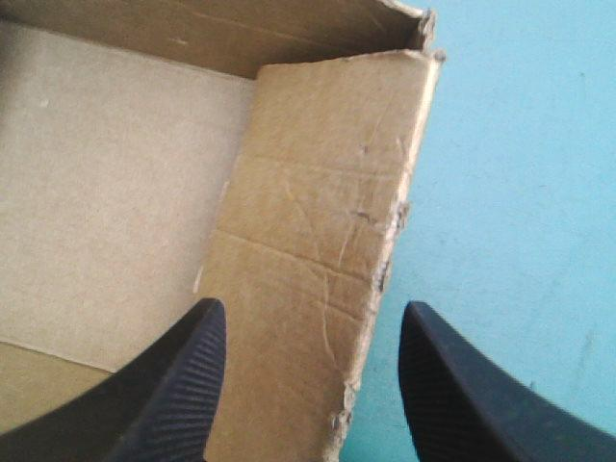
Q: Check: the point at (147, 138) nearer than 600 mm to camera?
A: Yes
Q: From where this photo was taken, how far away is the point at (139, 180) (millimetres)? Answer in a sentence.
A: The depth is 266 mm.
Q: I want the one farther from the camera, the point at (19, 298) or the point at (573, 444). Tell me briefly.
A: The point at (19, 298), I'd say.
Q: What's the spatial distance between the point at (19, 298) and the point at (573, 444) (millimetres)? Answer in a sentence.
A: That's roughly 278 mm.
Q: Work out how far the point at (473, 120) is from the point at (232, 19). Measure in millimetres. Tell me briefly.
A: Estimated: 143 mm.
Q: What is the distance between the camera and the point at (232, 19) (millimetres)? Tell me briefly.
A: Looks like 208 mm.
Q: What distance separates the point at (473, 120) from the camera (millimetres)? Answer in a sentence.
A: That's 268 mm.
